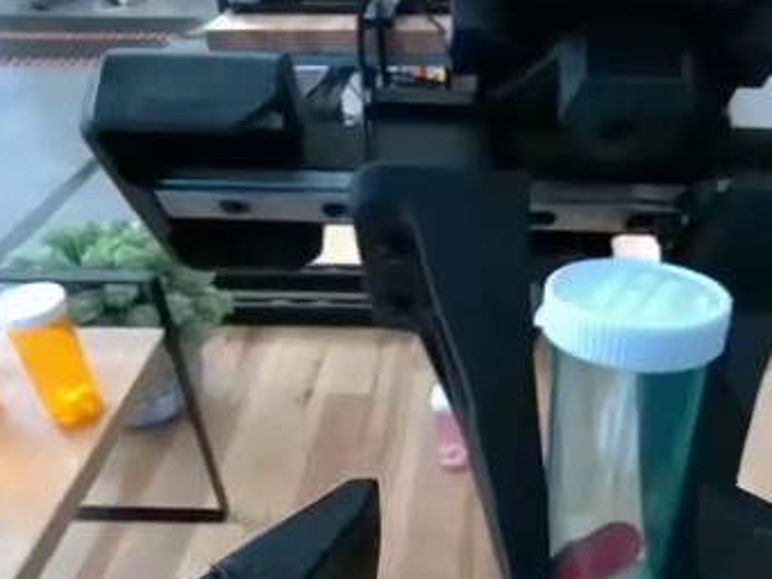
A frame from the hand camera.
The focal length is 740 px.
<question>With a depth crop keeping only points closer than some threshold, which of the orange bottle at (30, 305) or the white-capped translucent green medicine bottle at (634, 314) could be kept while the other is removed?
[a] the orange bottle
[b] the white-capped translucent green medicine bottle</question>
<answer>[b] the white-capped translucent green medicine bottle</answer>
<question>To keep clear of the orange bottle at (30, 305), which way should the gripper head, left or right, from the camera's view?
[a] left
[b] right</question>
<answer>[b] right</answer>
<question>To push the orange bottle at (30, 305) off the farther of the photo's left and right edges, which side of it do I poke, left or right?
[a] right
[b] left</question>
<answer>[b] left</answer>
